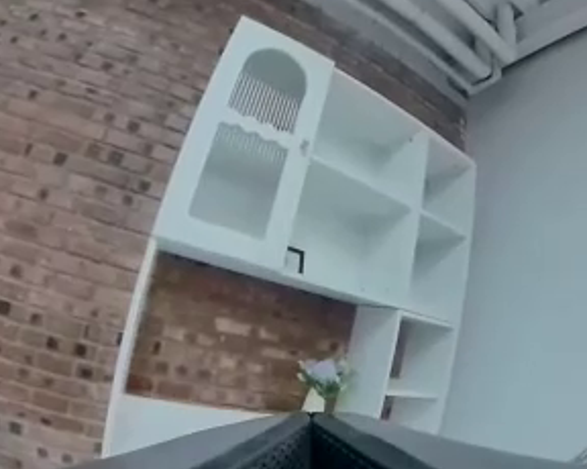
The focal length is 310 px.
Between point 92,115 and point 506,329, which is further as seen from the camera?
point 506,329

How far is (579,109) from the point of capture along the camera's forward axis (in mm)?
1014

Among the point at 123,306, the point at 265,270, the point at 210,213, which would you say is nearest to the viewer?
the point at 210,213

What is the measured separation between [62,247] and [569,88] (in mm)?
2102

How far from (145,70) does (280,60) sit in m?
0.502

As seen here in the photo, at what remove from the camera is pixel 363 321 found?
3.292 ft

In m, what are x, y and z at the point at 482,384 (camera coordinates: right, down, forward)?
(0.803, 0.630, 1.085)

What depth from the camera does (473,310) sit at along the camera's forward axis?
4.103 feet

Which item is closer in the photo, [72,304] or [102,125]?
[72,304]

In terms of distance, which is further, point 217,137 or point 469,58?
point 469,58

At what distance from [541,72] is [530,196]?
28.05 inches

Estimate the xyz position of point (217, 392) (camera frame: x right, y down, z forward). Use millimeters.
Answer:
(-251, 505, 900)

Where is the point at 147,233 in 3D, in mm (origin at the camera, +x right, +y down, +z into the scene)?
(-445, -8, 897)

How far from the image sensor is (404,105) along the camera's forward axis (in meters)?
1.443

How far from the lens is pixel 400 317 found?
0.862m

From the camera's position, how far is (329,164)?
82.4 cm

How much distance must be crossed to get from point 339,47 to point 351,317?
1.209m

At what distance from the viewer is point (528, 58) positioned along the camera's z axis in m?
1.312

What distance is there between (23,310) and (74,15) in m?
1.018

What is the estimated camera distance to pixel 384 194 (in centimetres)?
90.3

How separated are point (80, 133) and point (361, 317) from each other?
1.101 meters

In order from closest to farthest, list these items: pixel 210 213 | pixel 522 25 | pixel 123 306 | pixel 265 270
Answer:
pixel 210 213 < pixel 265 270 < pixel 123 306 < pixel 522 25

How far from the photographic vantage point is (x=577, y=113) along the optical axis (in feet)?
3.342
